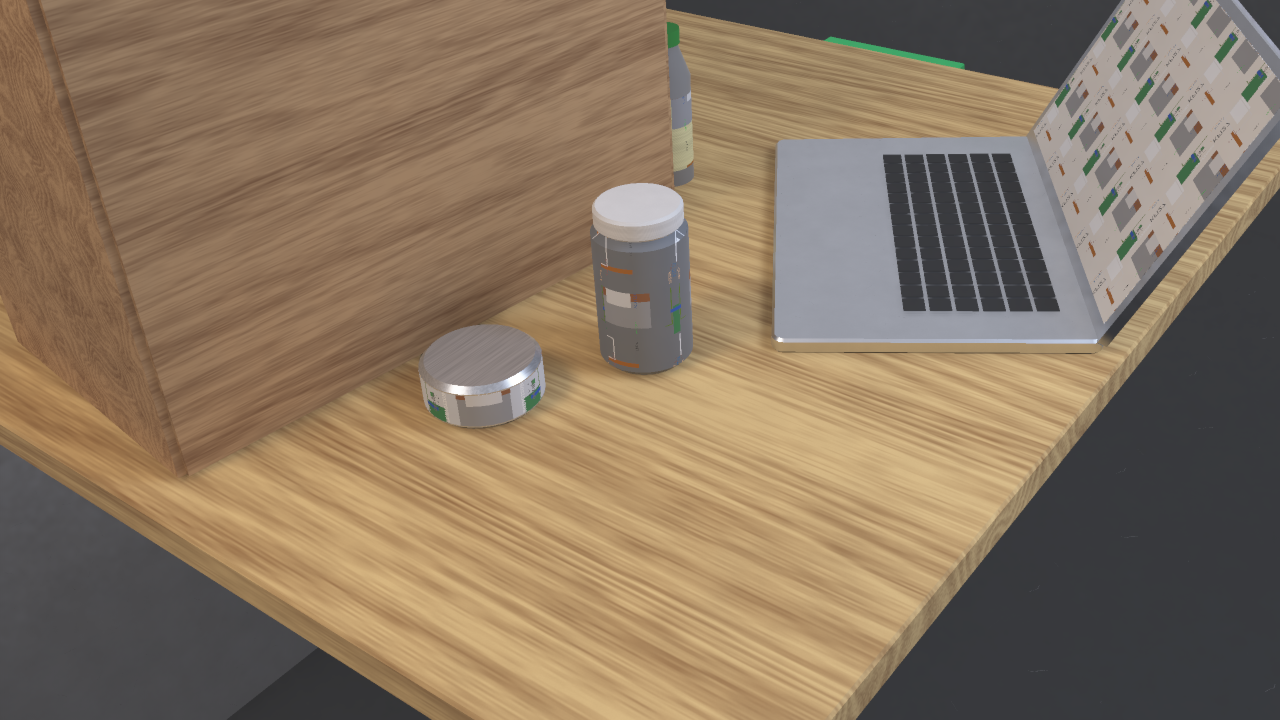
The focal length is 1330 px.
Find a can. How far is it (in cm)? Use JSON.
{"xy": [482, 376], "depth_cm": 89.1}
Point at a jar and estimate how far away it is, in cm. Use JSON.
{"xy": [642, 278], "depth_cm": 89.3}
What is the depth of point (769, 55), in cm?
143.7
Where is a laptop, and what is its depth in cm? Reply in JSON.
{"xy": [1031, 202], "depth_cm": 110.0}
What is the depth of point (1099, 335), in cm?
92.7
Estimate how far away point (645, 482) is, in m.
0.843
